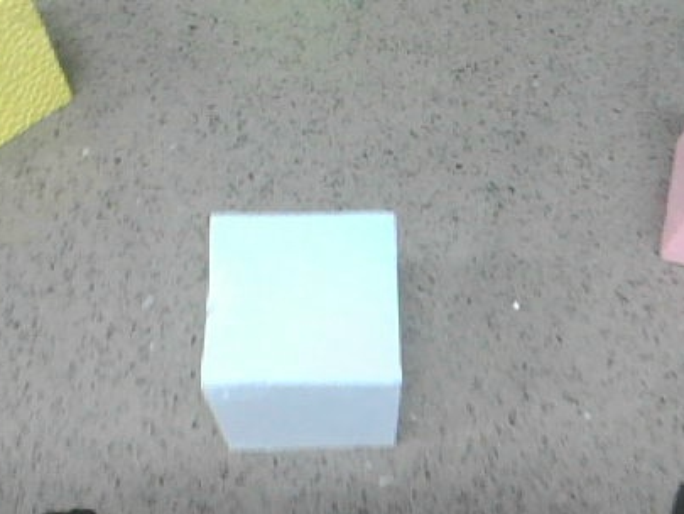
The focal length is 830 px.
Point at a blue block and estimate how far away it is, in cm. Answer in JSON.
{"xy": [303, 359], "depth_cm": 24.5}
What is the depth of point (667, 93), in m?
0.370
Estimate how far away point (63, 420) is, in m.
0.298
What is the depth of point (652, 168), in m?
0.353
